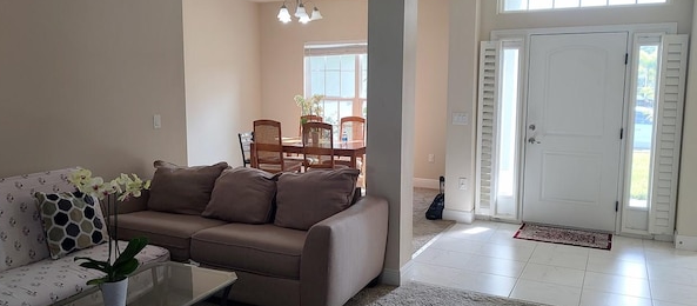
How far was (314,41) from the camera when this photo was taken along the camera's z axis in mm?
7288

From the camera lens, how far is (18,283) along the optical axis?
244 centimetres

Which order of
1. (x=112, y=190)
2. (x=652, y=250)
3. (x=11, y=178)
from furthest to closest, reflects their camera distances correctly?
1. (x=652, y=250)
2. (x=11, y=178)
3. (x=112, y=190)

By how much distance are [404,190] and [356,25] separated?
407 cm

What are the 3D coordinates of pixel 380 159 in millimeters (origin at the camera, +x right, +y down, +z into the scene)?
(209, 43, 3389)

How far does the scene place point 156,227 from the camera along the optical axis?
3.29m

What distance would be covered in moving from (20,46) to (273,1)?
461 centimetres

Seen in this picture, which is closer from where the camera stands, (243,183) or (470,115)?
(243,183)

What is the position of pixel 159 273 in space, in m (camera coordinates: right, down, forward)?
(-0.96, 0.61, 2.58)

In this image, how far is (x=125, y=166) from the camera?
12.9 ft

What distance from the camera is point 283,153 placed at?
5.77 m

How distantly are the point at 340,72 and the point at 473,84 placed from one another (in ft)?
8.86

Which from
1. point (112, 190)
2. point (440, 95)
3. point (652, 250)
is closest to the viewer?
point (112, 190)

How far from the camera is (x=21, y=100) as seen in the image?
3201 mm

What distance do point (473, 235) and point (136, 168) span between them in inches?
116

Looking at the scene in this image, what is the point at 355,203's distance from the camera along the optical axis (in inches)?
131

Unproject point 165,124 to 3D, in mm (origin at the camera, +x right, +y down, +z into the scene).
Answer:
(-1523, -239, 4231)

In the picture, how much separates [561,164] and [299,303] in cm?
314

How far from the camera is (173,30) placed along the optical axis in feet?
13.9

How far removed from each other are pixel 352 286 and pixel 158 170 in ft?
6.04

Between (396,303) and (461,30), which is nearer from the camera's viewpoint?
(396,303)

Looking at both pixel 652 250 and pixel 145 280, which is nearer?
pixel 145 280

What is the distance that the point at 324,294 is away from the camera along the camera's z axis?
8.96ft
